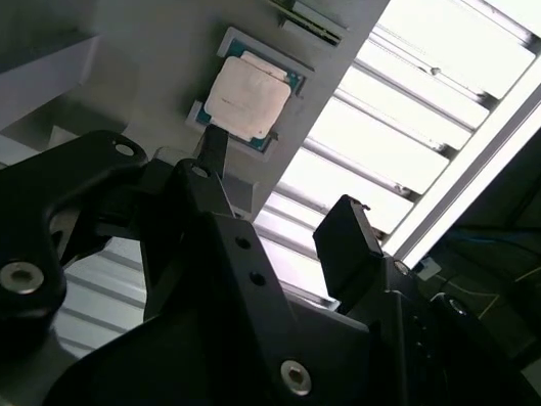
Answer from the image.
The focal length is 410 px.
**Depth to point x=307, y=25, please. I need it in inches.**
Around 8.4 in.

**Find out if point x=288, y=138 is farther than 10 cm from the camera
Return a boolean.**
true

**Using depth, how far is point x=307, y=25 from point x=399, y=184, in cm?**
Around 13.8 cm.

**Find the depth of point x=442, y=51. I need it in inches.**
Around 9.9 in.

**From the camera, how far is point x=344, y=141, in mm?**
Looks like 279 mm.

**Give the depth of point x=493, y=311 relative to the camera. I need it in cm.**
The depth is 146.7 cm.

